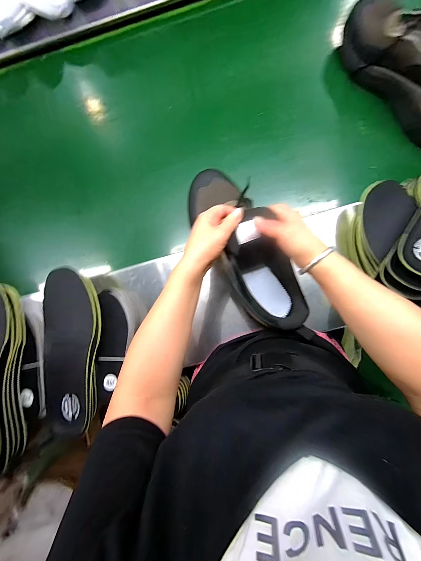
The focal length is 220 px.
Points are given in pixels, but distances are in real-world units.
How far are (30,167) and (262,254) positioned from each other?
0.597m

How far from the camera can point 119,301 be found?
43.2cm

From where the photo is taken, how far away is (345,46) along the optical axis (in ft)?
1.518

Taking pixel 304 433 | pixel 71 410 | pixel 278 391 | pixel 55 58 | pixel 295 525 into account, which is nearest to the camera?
pixel 295 525

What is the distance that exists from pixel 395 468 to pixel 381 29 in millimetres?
676

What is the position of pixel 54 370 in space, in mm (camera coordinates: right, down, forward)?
(-275, 157, 390)

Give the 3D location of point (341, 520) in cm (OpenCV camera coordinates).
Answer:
(7.2, 13.2, 12.2)

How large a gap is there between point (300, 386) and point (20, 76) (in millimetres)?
876

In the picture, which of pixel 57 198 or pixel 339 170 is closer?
pixel 339 170

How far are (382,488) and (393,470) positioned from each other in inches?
0.56

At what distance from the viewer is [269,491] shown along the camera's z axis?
143mm

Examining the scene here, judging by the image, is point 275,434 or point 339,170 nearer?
point 275,434

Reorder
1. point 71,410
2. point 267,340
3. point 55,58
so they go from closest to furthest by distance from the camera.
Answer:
point 267,340
point 71,410
point 55,58

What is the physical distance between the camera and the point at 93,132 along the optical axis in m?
0.549

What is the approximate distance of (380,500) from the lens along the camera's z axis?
13.4 centimetres

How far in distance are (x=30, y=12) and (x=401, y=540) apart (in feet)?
3.082

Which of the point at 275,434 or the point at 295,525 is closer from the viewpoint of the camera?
the point at 295,525

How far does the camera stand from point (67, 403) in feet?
1.276

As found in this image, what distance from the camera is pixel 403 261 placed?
0.327m

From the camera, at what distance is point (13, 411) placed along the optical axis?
371 mm

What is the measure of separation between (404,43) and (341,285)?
49.1 centimetres

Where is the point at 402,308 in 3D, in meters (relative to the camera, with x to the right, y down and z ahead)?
(0.204, 0.030, 0.237)

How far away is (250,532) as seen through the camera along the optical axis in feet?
0.413
